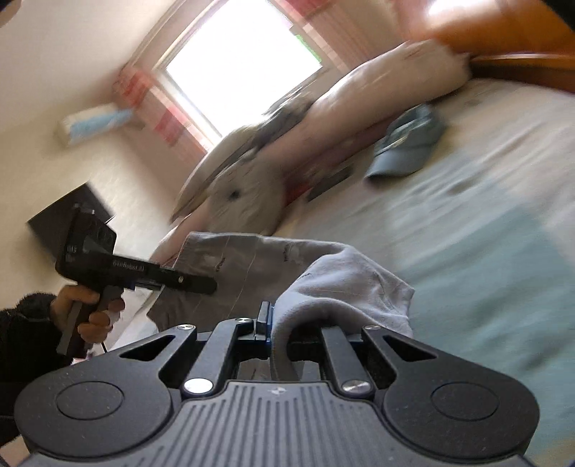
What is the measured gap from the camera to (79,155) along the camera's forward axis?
1.98m

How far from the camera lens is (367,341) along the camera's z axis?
8.1 centimetres

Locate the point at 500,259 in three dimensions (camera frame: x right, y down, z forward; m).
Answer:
(0.209, 0.013, 0.188)

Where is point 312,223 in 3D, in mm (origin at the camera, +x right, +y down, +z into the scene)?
(73, -51, 593)

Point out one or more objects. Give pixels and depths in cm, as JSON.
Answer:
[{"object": "pillows", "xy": [359, 108], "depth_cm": 71.1}]

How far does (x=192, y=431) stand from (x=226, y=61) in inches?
121.15

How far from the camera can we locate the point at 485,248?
21.2 cm

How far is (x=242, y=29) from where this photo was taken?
2048 mm

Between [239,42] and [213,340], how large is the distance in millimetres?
3003

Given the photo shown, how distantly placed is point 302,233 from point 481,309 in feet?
1.44

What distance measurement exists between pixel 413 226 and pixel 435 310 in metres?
0.16

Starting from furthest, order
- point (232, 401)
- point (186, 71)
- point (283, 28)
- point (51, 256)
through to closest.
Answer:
point (186, 71)
point (283, 28)
point (51, 256)
point (232, 401)

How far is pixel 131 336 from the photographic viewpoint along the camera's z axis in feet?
3.08

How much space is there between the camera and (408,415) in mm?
42

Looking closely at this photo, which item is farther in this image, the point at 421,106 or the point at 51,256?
the point at 51,256

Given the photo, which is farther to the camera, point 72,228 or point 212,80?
point 212,80

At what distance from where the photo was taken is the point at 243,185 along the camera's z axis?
32.71 inches

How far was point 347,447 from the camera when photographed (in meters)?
0.04
